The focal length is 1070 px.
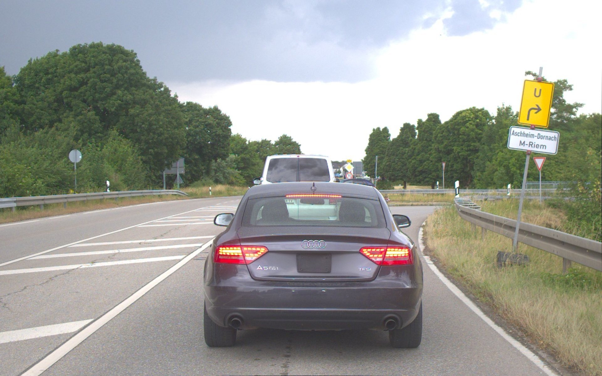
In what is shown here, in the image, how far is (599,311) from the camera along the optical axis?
9915mm

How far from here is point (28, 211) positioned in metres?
36.4

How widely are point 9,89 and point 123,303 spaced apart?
68.5 m

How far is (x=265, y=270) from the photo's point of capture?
8045 mm

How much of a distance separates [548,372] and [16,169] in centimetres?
3479

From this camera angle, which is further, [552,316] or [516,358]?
[552,316]

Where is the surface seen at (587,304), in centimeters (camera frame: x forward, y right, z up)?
(1071, 287, -119)

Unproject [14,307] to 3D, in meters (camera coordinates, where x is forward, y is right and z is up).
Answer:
(11.81, -3.13, -1.35)

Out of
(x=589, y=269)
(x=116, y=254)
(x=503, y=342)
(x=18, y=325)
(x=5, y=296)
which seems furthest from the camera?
(x=116, y=254)

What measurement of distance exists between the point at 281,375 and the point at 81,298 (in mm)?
5319

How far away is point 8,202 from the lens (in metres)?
34.3

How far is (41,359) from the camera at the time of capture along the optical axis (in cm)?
857

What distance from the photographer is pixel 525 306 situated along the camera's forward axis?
1091cm

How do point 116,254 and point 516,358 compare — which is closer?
point 516,358

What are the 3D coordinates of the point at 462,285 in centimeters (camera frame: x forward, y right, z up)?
(1445, 220, -135)

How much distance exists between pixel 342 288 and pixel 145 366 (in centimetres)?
168

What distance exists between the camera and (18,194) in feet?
135

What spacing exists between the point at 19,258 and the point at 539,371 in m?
12.4

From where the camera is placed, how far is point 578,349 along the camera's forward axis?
8339 millimetres

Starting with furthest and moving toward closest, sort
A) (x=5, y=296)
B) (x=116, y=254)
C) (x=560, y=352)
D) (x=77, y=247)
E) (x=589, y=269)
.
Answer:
(x=77, y=247) → (x=116, y=254) → (x=589, y=269) → (x=5, y=296) → (x=560, y=352)

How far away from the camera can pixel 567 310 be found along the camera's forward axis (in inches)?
398

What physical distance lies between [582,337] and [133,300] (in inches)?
219

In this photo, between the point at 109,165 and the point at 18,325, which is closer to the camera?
the point at 18,325
